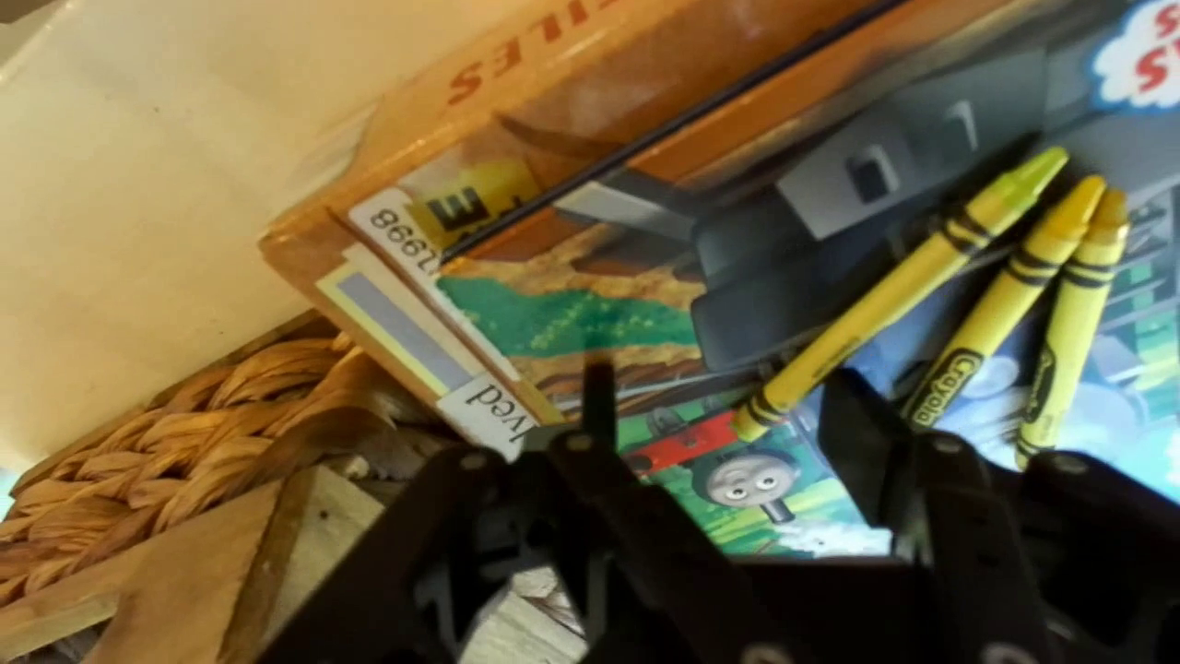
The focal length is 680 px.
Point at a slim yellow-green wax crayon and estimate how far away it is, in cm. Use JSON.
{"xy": [997, 206], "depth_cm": 13.0}
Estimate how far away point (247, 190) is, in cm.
19.4
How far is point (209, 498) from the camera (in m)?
0.167
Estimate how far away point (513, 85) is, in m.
0.128
